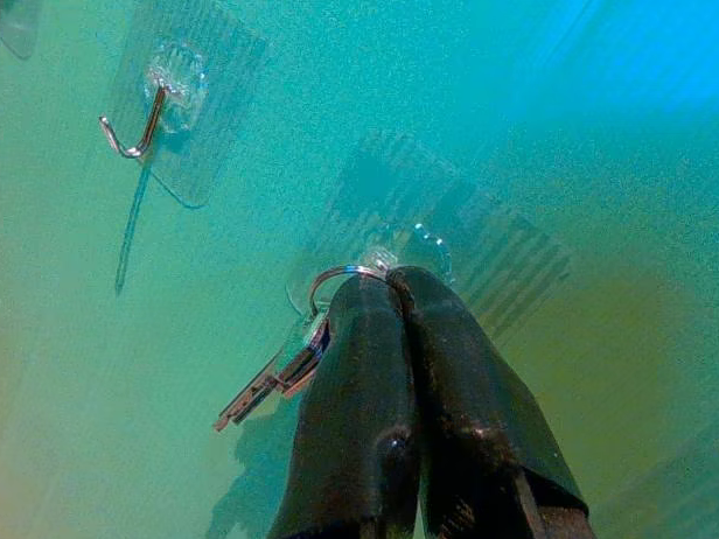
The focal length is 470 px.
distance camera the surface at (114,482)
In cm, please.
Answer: 19.6 centimeters
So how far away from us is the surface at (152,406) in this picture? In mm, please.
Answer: 173 millimeters
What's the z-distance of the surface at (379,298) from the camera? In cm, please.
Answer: 9.4 centimeters
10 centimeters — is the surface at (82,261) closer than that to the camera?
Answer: No
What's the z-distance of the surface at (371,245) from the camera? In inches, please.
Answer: 4.5 inches
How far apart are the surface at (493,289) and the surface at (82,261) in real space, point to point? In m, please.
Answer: 0.155 meters
